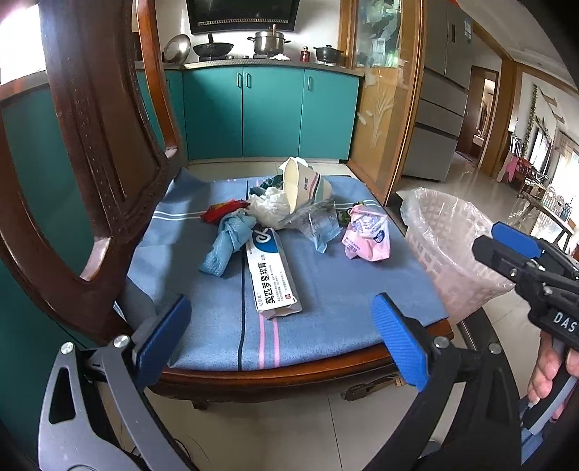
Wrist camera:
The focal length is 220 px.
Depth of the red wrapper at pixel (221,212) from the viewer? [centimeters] 31.3 cm
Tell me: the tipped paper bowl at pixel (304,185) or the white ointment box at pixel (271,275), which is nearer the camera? The white ointment box
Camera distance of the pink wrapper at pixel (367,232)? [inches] 10.8 in
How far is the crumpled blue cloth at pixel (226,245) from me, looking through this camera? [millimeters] 267 mm
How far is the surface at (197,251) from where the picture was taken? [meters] 0.307 m
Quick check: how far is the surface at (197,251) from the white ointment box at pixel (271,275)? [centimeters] 12.8 cm
